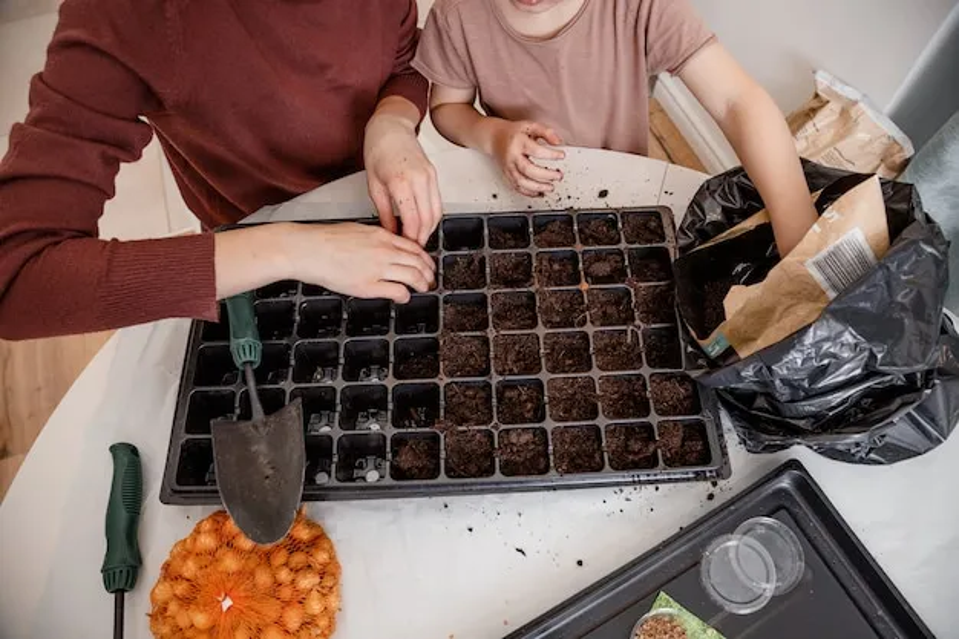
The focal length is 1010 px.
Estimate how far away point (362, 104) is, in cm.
114.1
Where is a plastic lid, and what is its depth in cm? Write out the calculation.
Location: (737, 573)
Edges: (717, 538), (759, 609)
Apparent size = sqrt((759 - 717)^2 + (609 - 538)^2) = 82 px
Real size ≈ 7.4 cm
Distance = focal length * real size / apparent size = 1010 * 7.4 / 82 = 91.1 cm
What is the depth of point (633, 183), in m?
1.110
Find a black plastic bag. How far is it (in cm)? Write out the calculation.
Location: (852, 340)
Edges: (739, 169), (913, 454)
Apparent size = sqrt((913 - 739)^2 + (454 - 169)^2) = 334 px
Real size ≈ 29.2 cm
Distance = focal length * real size / apparent size = 1010 * 29.2 / 334 = 88.3 cm
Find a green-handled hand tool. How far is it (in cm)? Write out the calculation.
Location: (259, 446)
Edges: (244, 293), (268, 541)
Apparent size = sqrt((268 - 244)^2 + (541 - 293)^2) = 249 px
Real size ≈ 22.7 cm
Distance = focal length * real size / apparent size = 1010 * 22.7 / 249 = 92.1 cm
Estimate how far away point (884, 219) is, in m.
0.890
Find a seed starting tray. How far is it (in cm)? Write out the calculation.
Location: (474, 370)
Edges: (175, 416), (685, 342)
Apparent size = sqrt((685 - 175)^2 + (416 - 342)^2) = 515 px
Real size ≈ 50.6 cm
Distance = focal length * real size / apparent size = 1010 * 50.6 / 515 = 99.2 cm
